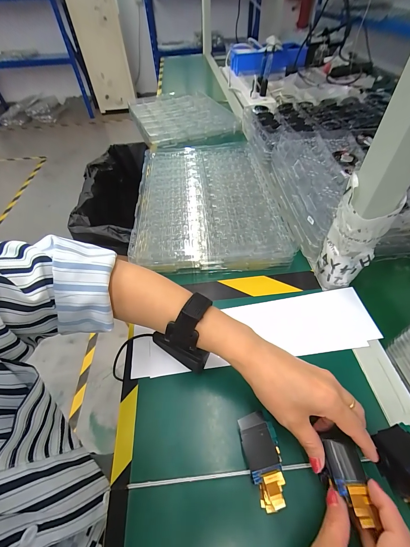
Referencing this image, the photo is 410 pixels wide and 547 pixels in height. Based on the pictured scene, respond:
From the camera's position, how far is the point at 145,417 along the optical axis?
290 mm

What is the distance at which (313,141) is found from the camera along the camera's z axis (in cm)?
55.0

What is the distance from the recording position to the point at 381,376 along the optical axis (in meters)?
0.303

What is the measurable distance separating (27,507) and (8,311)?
150mm

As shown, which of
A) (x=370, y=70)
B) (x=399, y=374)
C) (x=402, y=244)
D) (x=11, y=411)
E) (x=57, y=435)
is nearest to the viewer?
(x=11, y=411)

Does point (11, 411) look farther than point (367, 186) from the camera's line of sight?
No

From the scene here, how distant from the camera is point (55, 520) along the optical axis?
0.211 meters

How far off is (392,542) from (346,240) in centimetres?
27.4

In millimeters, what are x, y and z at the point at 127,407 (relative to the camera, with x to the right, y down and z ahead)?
(-93, 161, 297)

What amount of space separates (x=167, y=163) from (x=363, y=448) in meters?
0.593

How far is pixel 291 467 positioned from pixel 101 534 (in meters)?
0.217

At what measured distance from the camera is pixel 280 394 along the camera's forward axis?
0.228 meters

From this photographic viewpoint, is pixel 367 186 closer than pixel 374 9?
Yes

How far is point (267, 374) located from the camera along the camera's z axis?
0.760ft

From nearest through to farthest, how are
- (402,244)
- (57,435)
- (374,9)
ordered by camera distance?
(57,435) → (402,244) → (374,9)

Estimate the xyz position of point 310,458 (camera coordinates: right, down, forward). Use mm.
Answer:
(98, 172, 231)

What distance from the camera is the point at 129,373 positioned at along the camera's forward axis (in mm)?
319

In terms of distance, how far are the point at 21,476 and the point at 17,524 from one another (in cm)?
3.2

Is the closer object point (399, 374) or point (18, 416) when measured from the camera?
point (18, 416)

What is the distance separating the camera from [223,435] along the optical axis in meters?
0.274

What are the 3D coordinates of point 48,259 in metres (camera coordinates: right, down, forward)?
(-0.146, -0.013, 0.231)

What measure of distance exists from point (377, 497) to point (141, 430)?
22.6cm

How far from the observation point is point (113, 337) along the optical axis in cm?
116.4
